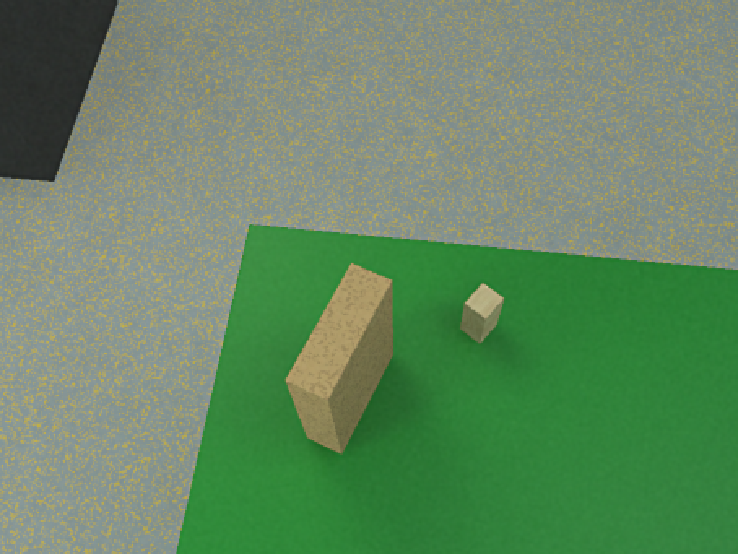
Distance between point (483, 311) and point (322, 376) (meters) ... 0.227 m
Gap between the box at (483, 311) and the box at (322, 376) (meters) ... 0.082 m
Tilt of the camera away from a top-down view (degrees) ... 27 degrees
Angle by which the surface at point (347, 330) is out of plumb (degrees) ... 90 degrees
